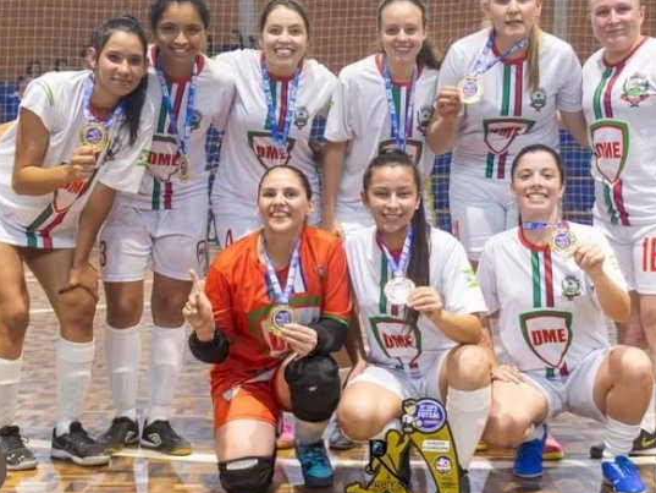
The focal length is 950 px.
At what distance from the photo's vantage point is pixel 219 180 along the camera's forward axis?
12.5 feet

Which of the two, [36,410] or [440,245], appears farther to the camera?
[36,410]

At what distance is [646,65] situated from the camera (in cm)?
331

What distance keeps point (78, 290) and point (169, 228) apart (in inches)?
17.4

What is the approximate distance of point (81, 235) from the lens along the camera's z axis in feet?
11.1

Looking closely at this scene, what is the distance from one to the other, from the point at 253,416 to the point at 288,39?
142 centimetres

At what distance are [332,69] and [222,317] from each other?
9.10 meters

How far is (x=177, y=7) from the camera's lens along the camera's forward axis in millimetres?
3451

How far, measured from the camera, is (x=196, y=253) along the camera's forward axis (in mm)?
3684

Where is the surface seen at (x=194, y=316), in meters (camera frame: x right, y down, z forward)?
(-0.42, 0.22, 3.02)

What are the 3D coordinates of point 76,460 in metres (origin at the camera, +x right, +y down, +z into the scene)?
(-0.87, 0.74, 3.36)

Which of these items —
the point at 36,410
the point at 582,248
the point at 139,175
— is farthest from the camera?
the point at 36,410

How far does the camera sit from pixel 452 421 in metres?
2.97

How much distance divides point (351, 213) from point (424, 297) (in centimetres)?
100

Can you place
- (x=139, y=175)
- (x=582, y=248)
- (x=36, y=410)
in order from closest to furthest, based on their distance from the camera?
(x=582, y=248), (x=139, y=175), (x=36, y=410)

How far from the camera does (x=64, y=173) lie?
3.17 m

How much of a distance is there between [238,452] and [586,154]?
9236mm

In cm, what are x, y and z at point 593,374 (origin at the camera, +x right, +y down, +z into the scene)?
(88, 43, 313)

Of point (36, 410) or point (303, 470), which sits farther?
point (36, 410)

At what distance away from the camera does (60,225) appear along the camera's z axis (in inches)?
134

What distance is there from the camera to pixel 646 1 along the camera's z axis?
39.2ft

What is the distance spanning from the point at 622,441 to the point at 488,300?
0.65 m
